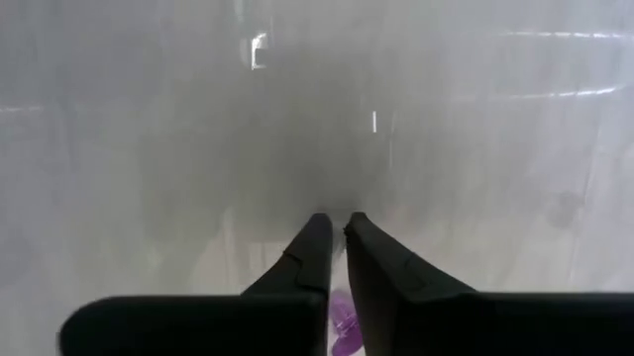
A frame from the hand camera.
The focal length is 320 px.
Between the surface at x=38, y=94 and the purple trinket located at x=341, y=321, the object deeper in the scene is the purple trinket located at x=341, y=321.
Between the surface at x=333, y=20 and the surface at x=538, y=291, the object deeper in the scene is the surface at x=538, y=291.
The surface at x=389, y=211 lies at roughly 10.8 cm from the camera.
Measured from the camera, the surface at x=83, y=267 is 10.6 cm away.
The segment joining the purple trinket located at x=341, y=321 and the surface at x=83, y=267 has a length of 8.9 cm.
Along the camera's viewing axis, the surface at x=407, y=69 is 9.8 cm out.
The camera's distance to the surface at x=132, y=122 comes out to 9.6 cm.
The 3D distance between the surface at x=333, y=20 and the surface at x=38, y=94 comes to 8.9 cm.
